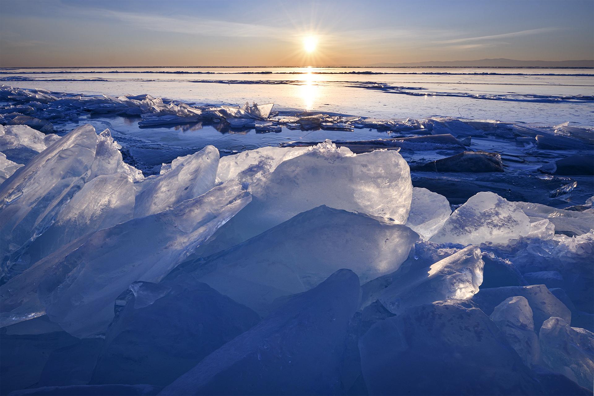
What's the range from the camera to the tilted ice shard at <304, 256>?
About 1286 millimetres
